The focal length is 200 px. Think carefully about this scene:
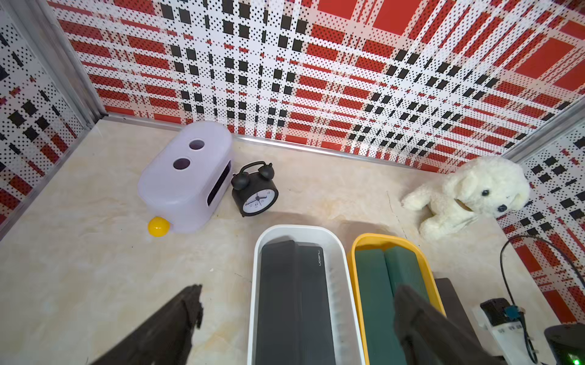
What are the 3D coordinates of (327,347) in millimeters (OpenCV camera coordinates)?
(50, 242, 317)

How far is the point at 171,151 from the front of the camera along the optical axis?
14.17 inches

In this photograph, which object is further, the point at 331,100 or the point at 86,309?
the point at 331,100

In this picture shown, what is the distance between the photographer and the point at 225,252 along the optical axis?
1.279 feet

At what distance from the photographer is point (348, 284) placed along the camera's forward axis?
0.348 metres

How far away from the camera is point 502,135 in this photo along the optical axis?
0.618m

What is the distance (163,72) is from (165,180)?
0.954 ft

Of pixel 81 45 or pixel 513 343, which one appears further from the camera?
pixel 81 45

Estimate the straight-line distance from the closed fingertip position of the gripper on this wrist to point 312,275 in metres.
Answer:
0.302

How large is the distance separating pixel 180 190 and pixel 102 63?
0.378 m

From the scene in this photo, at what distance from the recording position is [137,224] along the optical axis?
38.1 cm

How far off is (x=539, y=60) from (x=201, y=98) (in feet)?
2.591

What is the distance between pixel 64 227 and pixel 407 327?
0.516 m

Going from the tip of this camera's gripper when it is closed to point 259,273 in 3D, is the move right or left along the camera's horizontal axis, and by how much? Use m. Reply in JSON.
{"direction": "left", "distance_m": 0.065}

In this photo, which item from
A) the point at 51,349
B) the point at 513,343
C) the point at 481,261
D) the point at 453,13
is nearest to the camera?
the point at 51,349

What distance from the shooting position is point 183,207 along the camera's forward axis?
1.063ft

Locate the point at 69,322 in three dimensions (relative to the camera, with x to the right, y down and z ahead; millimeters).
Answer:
(-317, 187, 287)

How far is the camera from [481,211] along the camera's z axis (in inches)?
16.54

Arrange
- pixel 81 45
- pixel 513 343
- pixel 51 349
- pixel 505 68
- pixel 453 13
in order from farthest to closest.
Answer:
pixel 505 68
pixel 81 45
pixel 453 13
pixel 513 343
pixel 51 349

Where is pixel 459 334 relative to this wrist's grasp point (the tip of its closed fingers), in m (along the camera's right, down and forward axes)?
(0.053, -0.004, -0.029)

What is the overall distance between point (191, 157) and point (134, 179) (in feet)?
0.568

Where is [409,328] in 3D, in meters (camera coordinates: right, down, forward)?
(0.046, 0.057, 0.083)

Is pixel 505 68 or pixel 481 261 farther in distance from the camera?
pixel 481 261

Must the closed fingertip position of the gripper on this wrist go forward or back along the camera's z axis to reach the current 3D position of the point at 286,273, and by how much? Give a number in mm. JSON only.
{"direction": "forward", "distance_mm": 250}

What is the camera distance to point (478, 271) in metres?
0.505

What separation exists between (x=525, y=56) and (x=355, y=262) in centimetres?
56.4

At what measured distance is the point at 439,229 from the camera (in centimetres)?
50.3
